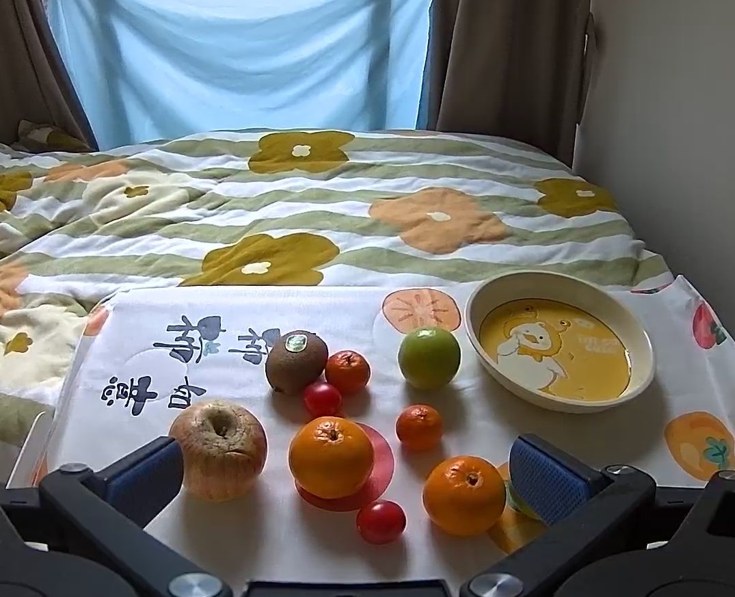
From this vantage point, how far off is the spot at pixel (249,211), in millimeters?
About 1083 millimeters.
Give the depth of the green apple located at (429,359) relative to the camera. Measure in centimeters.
About 42.2 centimeters.
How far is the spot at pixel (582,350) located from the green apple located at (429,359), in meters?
About 0.178 meters.
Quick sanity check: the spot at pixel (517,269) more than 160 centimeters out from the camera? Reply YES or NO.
NO.
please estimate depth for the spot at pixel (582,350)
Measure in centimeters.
About 48.4 centimeters.
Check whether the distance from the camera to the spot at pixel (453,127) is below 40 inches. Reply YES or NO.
NO.
